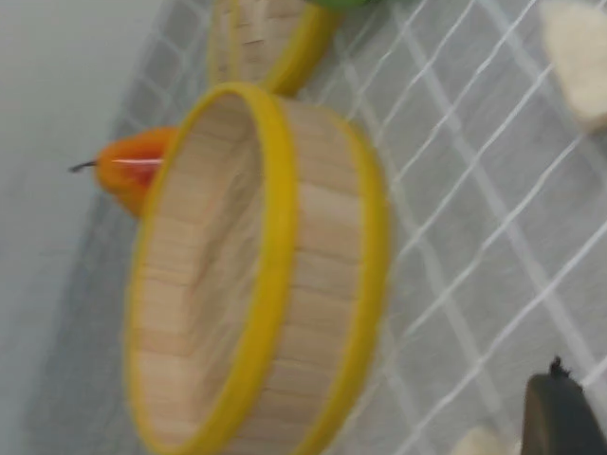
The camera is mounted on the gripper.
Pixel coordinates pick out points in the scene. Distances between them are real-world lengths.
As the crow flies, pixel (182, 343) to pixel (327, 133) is 19.9 cm.
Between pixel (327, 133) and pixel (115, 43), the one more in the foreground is pixel (327, 133).
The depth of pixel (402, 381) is 39.4 cm.
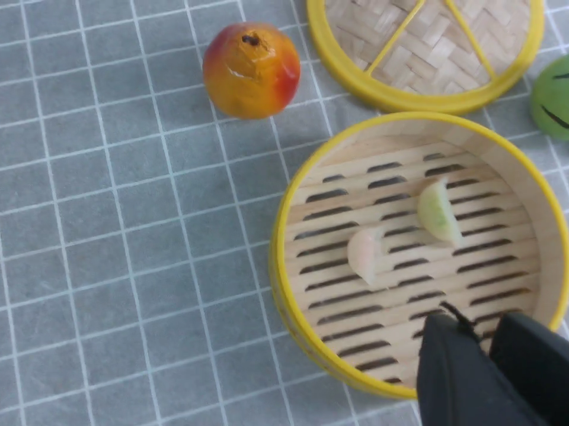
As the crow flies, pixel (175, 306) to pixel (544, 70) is 35.7 cm.
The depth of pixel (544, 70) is 44.8 cm.
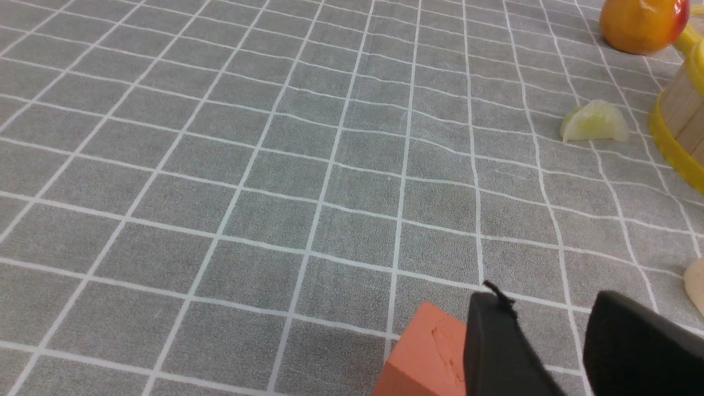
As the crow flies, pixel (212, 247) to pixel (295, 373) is 7.9 cm.
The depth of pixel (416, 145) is 35.2 cm.
